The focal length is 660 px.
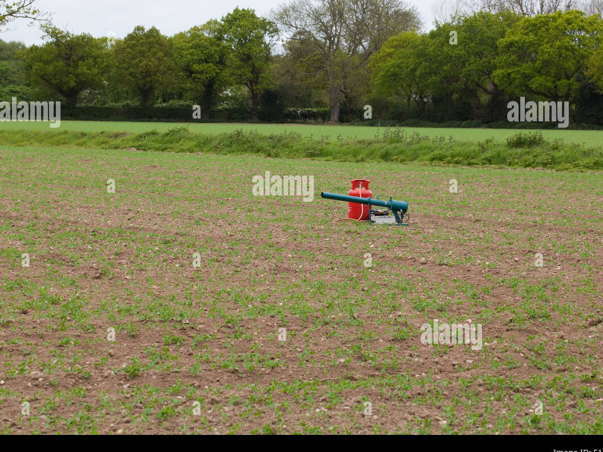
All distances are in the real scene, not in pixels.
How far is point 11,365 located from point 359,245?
6.68 metres

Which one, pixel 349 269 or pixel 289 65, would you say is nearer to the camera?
pixel 349 269

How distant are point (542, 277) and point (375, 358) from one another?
165 inches

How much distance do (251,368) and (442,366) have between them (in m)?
1.87

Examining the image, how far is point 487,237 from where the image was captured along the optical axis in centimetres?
1255

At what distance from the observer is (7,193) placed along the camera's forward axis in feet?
54.9

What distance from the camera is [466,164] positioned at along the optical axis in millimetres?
27439

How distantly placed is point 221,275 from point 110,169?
14.9 m

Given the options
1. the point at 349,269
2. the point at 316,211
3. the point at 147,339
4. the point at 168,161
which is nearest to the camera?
the point at 147,339

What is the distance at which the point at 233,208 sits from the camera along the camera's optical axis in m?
15.4

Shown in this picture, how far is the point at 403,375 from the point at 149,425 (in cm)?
242

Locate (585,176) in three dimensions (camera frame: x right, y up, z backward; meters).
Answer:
(9.53, 1.65, -22.56)

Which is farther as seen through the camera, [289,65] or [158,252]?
[289,65]

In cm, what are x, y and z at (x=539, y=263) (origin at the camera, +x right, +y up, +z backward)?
(375, -59, -1058)

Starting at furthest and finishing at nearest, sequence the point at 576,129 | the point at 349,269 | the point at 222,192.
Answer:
the point at 576,129, the point at 222,192, the point at 349,269

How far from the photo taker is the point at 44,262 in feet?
33.4

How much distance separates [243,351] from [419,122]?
2708 inches

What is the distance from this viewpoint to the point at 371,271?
10064 mm

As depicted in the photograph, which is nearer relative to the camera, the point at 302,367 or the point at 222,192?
the point at 302,367

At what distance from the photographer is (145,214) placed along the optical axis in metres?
14.4

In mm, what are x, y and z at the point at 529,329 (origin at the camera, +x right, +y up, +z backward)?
(2575, -1168, -7611)

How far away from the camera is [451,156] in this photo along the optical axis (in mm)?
28121

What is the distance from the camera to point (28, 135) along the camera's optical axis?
38068 mm
